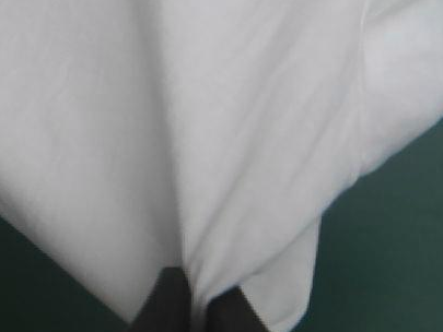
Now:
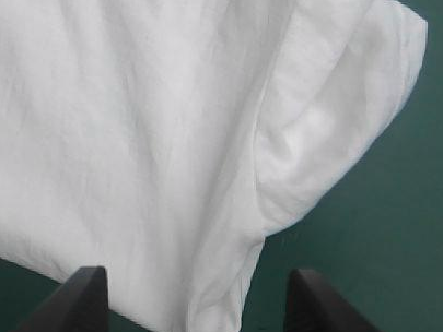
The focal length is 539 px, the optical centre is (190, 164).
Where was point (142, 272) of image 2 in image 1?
out of view
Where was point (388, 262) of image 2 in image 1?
out of view
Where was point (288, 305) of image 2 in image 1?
on the gripper
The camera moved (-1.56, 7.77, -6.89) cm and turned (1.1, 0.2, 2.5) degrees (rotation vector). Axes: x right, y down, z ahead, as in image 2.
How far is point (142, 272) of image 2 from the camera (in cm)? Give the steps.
Match in image 1: out of view, so can't triangulate
Estimated depth: about 27.9 cm
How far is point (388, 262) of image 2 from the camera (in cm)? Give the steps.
Match in image 1: out of view, so can't triangulate
Estimated depth: about 27.0 cm
